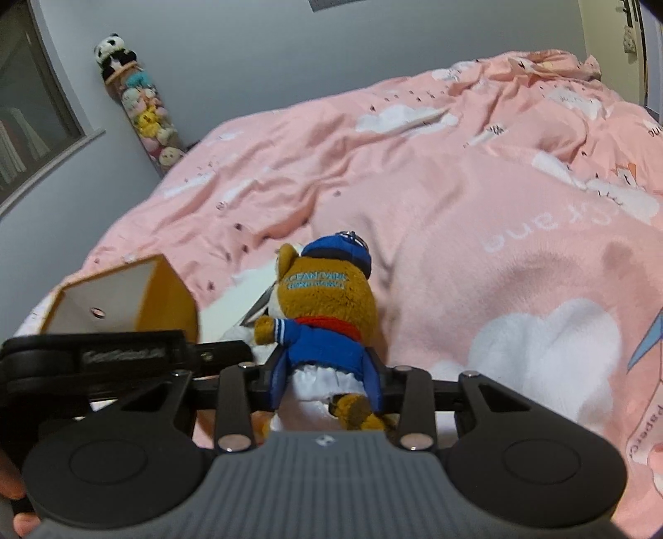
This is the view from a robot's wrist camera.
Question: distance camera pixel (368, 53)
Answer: Relative to the camera, pixel (368, 53) sits at a depth of 150.1 centimeters.

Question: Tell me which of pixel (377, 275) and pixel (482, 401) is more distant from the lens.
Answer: Between pixel (377, 275) and pixel (482, 401), the one lying at greater depth is pixel (377, 275).

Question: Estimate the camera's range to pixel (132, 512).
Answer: Pixel (132, 512) is at a depth of 3.2 centimeters.

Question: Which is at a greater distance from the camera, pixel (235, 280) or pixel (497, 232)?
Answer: Given pixel (235, 280) and pixel (497, 232), the farther one from the lens is pixel (235, 280).

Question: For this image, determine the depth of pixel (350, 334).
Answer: From the viewpoint of this photo, pixel (350, 334) is 13.9 centimeters away.

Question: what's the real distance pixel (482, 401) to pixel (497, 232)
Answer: Measured in 3D, the distance from pixel (482, 401) to pixel (497, 232) is 12.2 centimeters.

